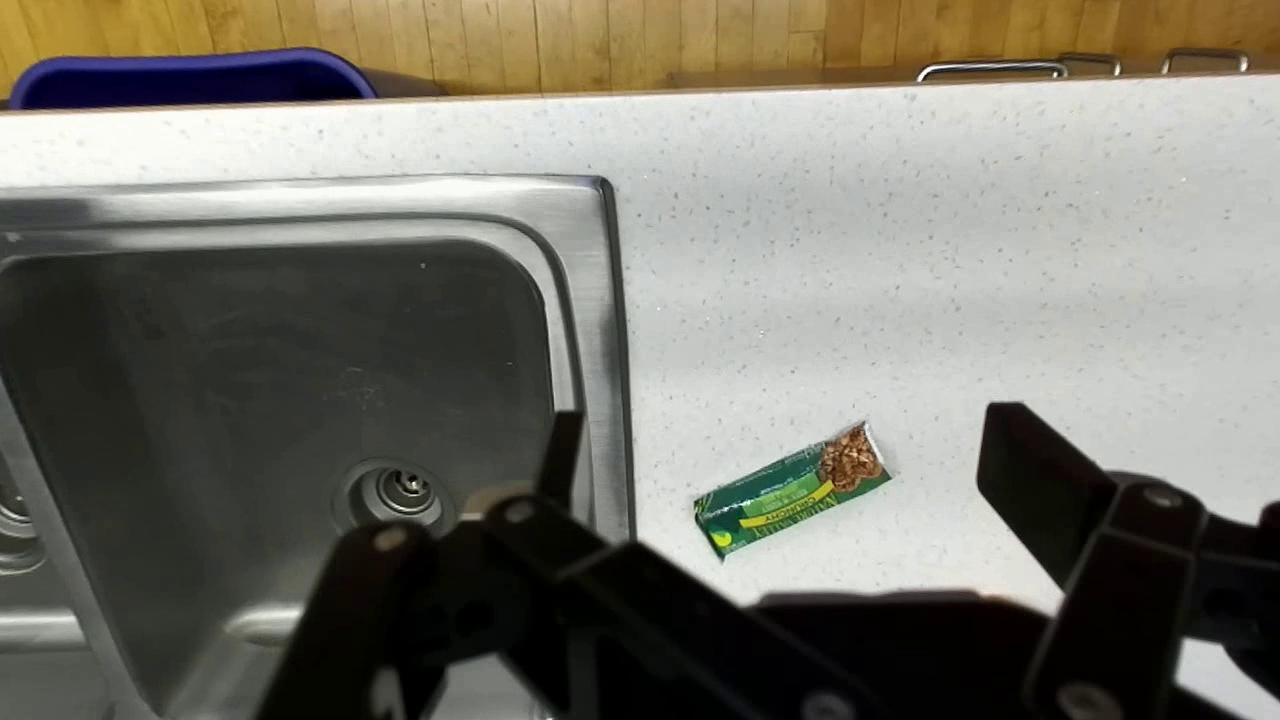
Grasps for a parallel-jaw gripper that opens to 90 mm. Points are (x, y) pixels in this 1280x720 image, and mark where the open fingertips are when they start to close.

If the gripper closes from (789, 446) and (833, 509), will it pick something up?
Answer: Yes

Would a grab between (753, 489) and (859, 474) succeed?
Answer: No

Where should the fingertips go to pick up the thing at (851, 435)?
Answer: [[801, 435], [842, 509]]

